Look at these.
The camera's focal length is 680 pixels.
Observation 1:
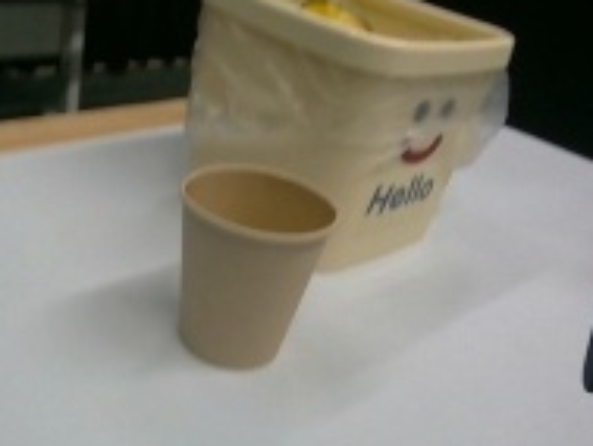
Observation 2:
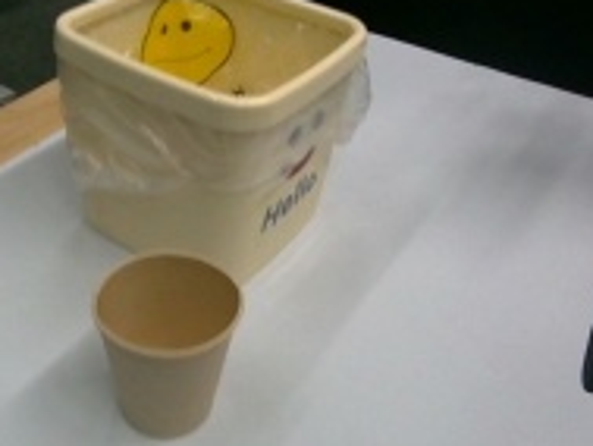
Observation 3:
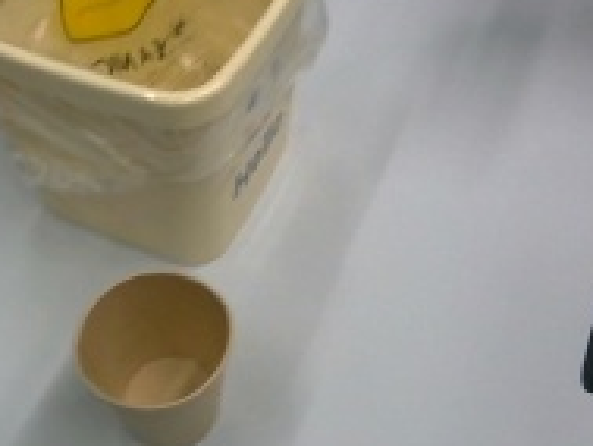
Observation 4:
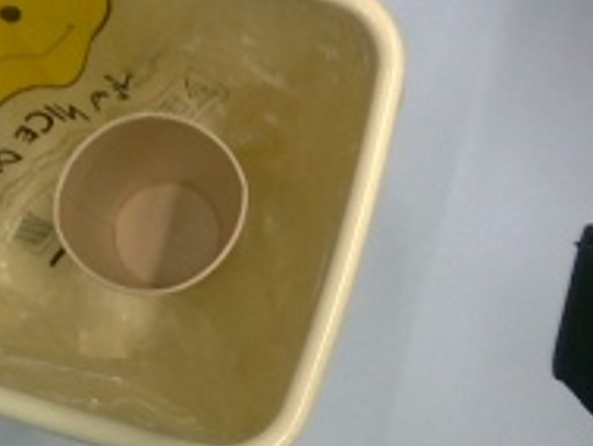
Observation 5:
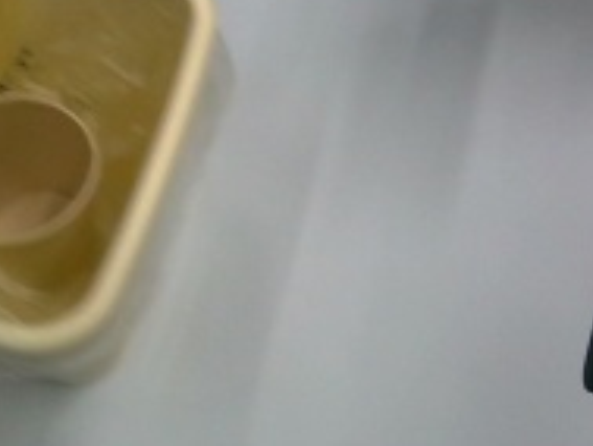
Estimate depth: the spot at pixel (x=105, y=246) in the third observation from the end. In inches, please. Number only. 17.1
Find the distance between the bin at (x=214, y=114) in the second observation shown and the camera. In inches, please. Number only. 14.3
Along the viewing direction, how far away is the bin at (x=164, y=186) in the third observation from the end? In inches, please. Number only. 14.1
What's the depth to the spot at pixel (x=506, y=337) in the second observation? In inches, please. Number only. 18.3
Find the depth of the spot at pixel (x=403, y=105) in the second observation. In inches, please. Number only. 27.3
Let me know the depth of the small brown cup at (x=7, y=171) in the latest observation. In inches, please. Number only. 12.9
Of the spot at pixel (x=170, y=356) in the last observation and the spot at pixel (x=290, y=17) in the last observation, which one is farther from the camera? spot at pixel (x=290, y=17) in the last observation
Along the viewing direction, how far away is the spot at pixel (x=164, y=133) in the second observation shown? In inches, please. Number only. 15.2
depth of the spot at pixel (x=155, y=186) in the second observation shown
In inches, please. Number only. 16.0
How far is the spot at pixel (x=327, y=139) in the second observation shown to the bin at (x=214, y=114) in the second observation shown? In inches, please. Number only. 5.1
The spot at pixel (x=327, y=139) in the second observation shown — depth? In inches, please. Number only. 18.7
